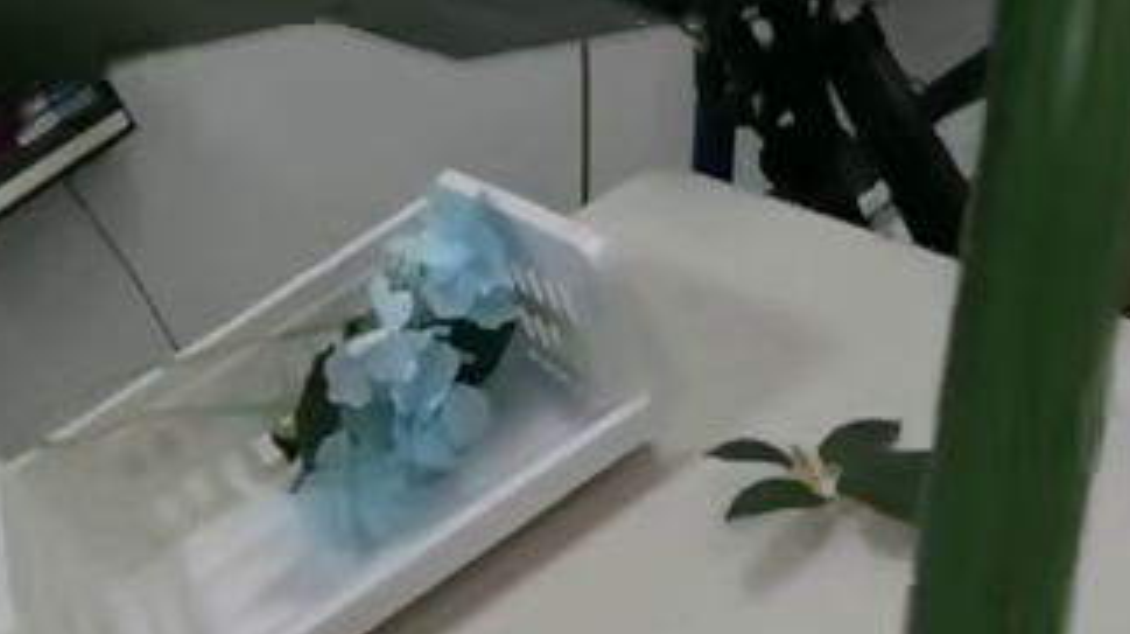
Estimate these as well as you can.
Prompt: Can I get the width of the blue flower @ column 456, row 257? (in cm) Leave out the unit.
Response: 7.0

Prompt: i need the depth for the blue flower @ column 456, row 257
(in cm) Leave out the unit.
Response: 79.0

